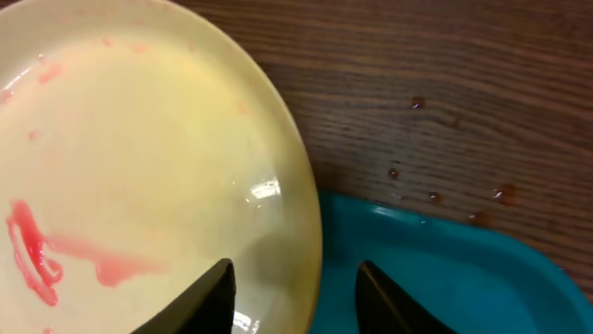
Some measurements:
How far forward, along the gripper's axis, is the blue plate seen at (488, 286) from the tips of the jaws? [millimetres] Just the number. 20
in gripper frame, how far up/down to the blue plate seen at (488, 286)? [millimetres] down 25
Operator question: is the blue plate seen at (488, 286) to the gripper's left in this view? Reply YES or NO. NO.
